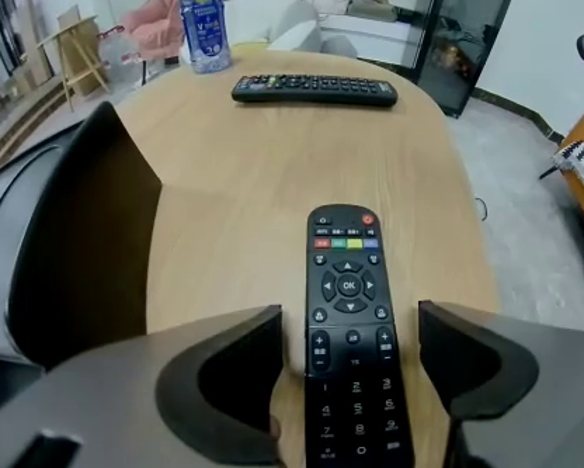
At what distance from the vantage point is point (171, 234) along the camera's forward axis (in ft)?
0.501

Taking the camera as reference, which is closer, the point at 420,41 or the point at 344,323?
the point at 344,323

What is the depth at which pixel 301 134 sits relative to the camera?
0.194 metres

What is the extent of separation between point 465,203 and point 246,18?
5.506 ft

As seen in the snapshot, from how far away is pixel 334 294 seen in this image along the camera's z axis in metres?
0.114

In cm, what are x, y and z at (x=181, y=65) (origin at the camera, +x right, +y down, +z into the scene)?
(-72.6, -96.0, 103.3)

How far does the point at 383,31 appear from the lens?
0.965 m

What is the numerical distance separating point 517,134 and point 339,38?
4.833ft

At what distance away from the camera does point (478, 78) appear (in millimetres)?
668

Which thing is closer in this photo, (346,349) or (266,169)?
(346,349)

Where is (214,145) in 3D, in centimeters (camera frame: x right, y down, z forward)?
(-7.8, -8.2, 19.6)

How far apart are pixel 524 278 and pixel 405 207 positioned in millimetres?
814

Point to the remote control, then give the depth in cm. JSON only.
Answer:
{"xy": [344, 276], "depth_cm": 11.6}

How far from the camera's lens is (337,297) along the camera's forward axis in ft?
0.371

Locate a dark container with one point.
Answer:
[69,246]

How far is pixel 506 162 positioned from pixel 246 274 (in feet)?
4.465

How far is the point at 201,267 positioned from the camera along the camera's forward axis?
0.139m

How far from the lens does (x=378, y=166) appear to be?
0.166m

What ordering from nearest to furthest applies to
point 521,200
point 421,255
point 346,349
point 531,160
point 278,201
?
point 346,349 < point 421,255 < point 278,201 < point 521,200 < point 531,160
